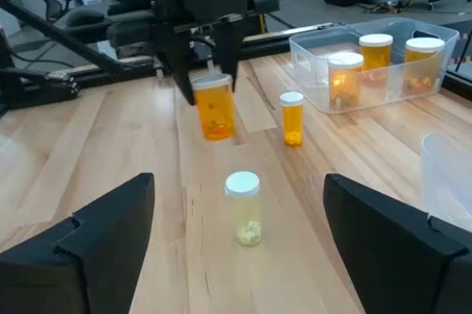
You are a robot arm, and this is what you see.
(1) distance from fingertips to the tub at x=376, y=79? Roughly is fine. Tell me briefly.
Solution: Looks like 41 centimeters.
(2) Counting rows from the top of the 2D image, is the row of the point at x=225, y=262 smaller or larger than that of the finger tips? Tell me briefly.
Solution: The row number is larger for the point at x=225, y=262.
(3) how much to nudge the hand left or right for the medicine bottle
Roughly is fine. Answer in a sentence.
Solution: My estimate is 1 centimeter left.
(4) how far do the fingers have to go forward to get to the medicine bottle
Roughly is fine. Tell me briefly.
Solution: 26 centimeters ahead.
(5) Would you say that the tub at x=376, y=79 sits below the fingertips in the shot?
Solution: No.
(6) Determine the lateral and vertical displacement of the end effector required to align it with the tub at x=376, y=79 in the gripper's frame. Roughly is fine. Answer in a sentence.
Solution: It's 20 centimeters to the right and 4 centimeters down in the gripper's frame.
